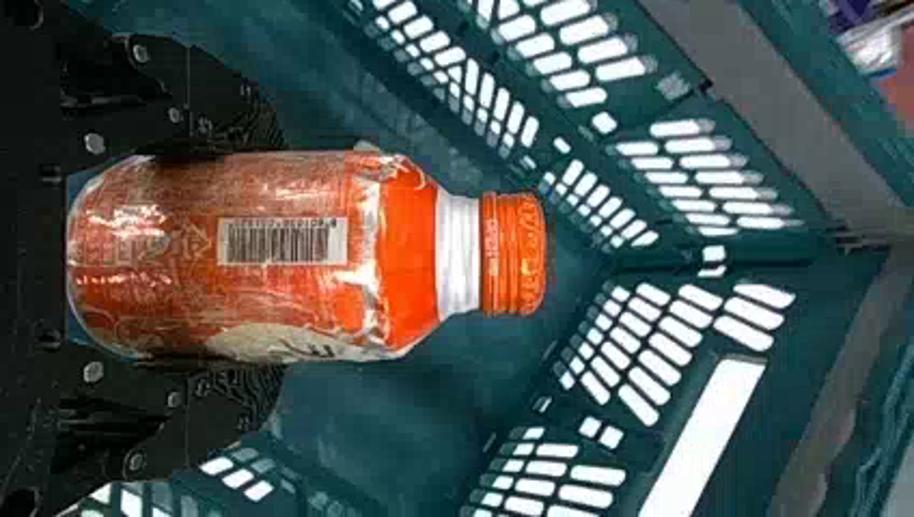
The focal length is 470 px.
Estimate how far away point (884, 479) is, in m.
0.174
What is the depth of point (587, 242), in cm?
41.5
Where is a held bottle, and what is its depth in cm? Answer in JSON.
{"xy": [268, 253], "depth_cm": 13.1}
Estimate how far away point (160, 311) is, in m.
0.135
